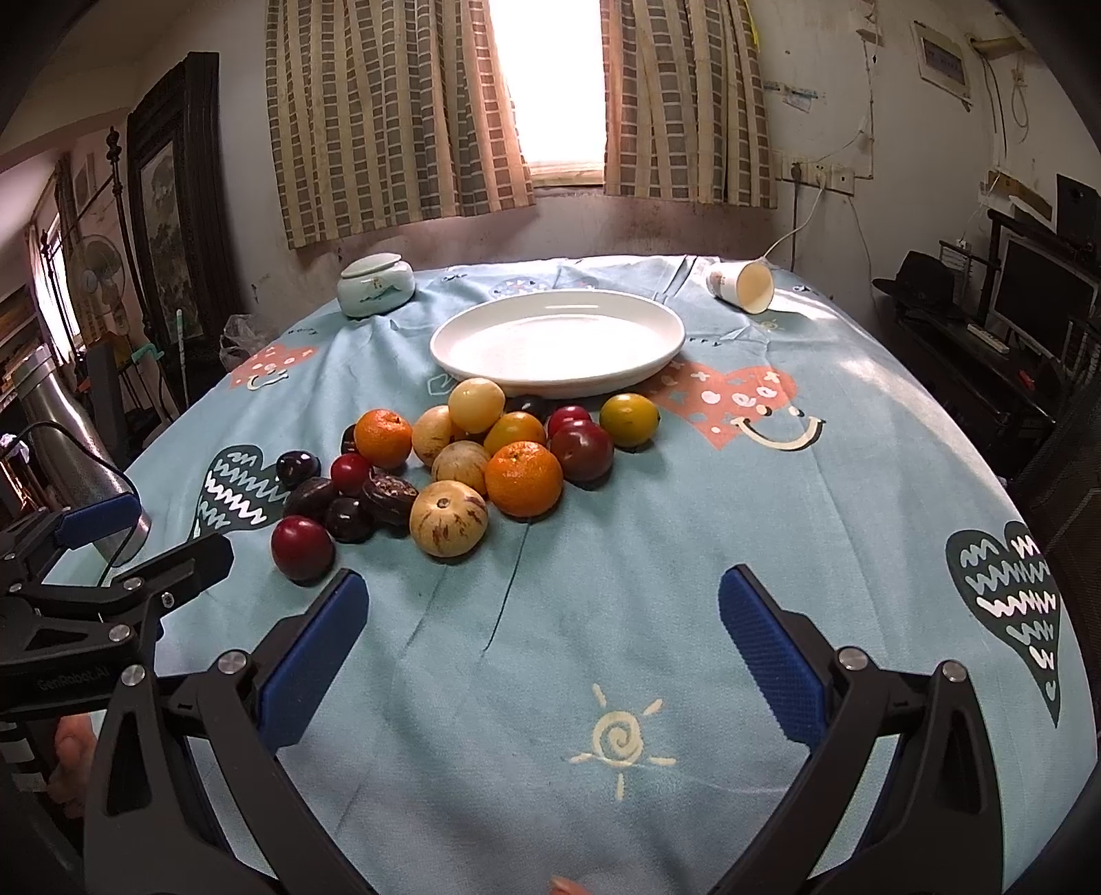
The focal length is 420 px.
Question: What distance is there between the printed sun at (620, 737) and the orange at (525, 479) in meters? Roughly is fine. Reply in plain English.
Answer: A straight line from the printed sun to the orange would be 0.15 metres long.

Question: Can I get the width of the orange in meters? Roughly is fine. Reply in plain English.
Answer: The width across the orange works out to 0.05 metres.

